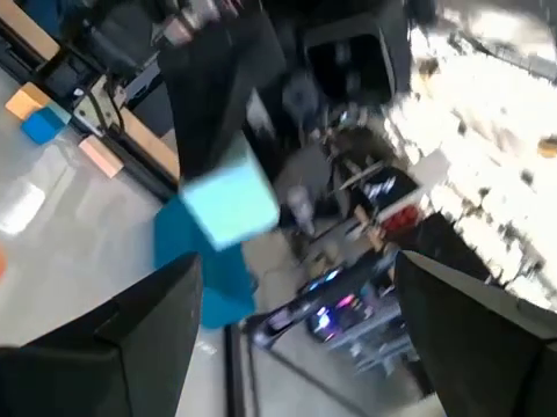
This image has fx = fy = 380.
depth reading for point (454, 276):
87 millimeters
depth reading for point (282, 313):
2357 millimeters
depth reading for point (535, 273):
2953 millimeters
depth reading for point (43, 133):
427 millimeters
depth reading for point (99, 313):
67 millimeters
